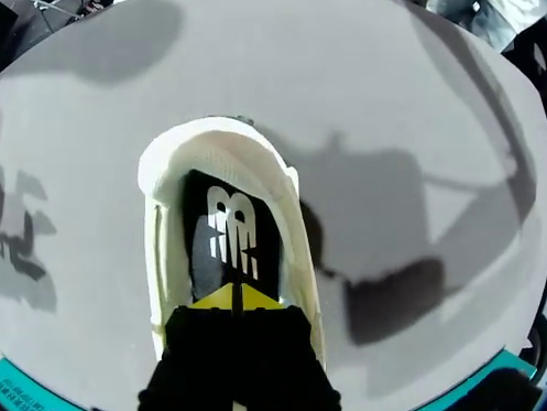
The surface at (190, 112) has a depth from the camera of eighteen centimetres.
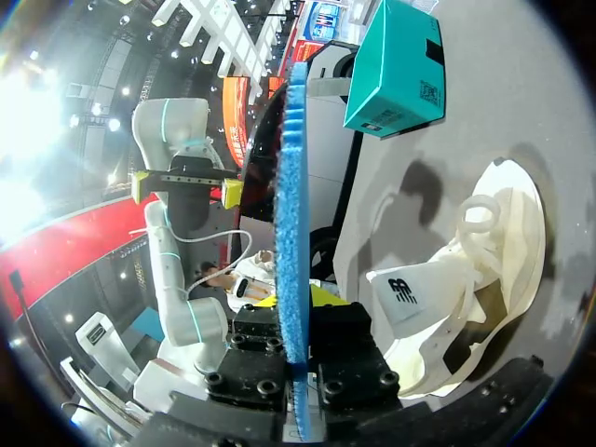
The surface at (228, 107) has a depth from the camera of four hundred thirty-seven centimetres.
